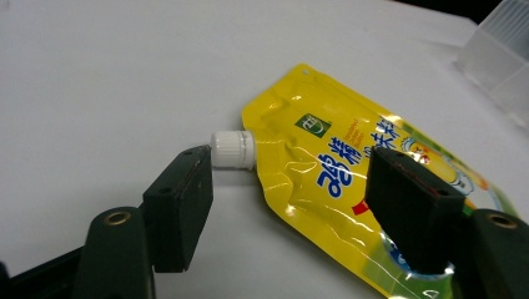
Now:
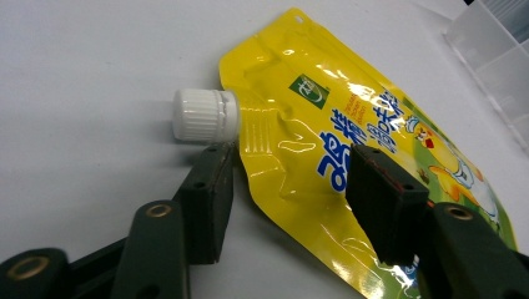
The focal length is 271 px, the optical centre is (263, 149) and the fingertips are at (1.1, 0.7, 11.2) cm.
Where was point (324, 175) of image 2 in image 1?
[323, 185]
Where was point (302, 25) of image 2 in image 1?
[308, 76]
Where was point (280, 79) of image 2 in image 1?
[288, 118]
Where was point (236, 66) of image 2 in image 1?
[254, 113]
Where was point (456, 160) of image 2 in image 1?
[454, 171]
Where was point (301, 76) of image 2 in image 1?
[306, 115]
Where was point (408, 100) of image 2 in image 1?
[408, 125]
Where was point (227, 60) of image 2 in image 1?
[248, 109]
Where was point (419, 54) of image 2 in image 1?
[427, 83]
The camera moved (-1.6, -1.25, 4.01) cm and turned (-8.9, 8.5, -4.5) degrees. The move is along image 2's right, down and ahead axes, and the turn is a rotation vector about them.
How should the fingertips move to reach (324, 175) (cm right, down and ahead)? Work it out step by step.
Match in image 1: (323, 185)
Lens distortion: small
Without the rotation = (323, 185) rotated by (8.9, -8.5, 4.5) degrees = (280, 145)
Disparity in x = 280 − 324 = -44 px
Pixels from centre = 280 − 263 = 17 px
Depth = (focal length × move right − pixels from centre × move ahead) / disparity = (271 × (-1.6) − 17 × 4.01) / (-44) = (-433.6 − 68.17) / (-44) = -501.77 / (-44) = 11.4 cm
Right of the camera = (x − centre x) × depth / focal length = (324 − 263) × 11.4 / 271 = 2.6 cm
Down from the camera = (y − centre y) × depth / focal length = (175 − 149) × 11.4 / 271 = 1.1 cm
From the fingertips = (right, down, depth) − fingertips = (2.6, 1.1, 11.4) − (1.1, 0.7, 11.2) = (1.5, 0.4, 0.2) cm
Is that point where the fingertips would close? yes
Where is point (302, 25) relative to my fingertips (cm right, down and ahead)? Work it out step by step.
Match in image 1: (308, 76)
Lens distortion: small
Without the rotation = (308, 76) rotated by (8.9, -8.5, 4.5) degrees = (276, 32)
Disparity in x = 276 − 302 = -26 px
Pixels from centre = 276 − 263 = 13 px
Depth = (focal length × move right − pixels from centre × move ahead) / disparity = (271 × (-1.6) − 13 × 4.01) / (-26) = (-433.6 − 52.13) / (-26) = -485.73 / (-26) = 18.7 cm
Right of the camera = (x − centre x) × depth / focal length = (302 − 263) × 18.7 / 271 = 2.7 cm
Down from the camera = (y − centre y) × depth / focal length = (25 − 149) × 18.7 / 271 = -8.6 cm
From the fingertips = (right, down, depth) − fingertips = (2.7, -8.6, 18.7) − (1.1, 0.7, 11.2) = (1.6, -9.3, 7.5) cm
Is that point where the fingertips would close? no
